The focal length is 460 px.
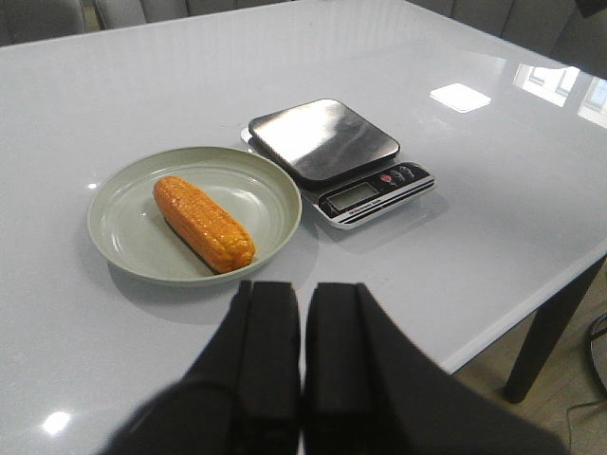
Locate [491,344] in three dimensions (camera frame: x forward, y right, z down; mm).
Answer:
(388, 155, 115)

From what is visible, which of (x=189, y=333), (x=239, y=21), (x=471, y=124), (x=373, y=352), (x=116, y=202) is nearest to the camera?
(x=373, y=352)

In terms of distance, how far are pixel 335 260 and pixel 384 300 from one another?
0.060 metres

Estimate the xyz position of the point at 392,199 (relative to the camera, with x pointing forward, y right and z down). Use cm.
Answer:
(47.5, 9.0, -0.7)

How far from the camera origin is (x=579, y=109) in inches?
28.03

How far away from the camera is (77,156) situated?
1.777 feet

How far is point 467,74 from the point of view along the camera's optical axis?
2.575 ft

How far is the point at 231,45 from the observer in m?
0.822

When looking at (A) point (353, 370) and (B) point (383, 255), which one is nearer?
(A) point (353, 370)

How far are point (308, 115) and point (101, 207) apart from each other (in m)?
0.260

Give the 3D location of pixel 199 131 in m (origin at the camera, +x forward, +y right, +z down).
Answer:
(0.600, -0.135, -0.097)

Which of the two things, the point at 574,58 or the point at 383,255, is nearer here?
the point at 383,255

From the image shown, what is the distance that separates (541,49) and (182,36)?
2.611 feet

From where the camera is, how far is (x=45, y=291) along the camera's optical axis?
391mm

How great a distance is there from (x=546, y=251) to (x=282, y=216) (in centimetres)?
26.6

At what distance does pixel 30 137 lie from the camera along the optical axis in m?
0.568

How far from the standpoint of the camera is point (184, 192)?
42.5 cm

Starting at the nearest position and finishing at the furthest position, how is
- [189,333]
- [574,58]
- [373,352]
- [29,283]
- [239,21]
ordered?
[373,352]
[189,333]
[29,283]
[239,21]
[574,58]

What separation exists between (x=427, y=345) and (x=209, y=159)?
300 mm

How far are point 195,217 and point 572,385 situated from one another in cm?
118.1

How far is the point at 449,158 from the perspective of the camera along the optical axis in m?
0.587

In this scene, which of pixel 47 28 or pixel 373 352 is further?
pixel 47 28

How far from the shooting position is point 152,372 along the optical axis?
13.52 inches
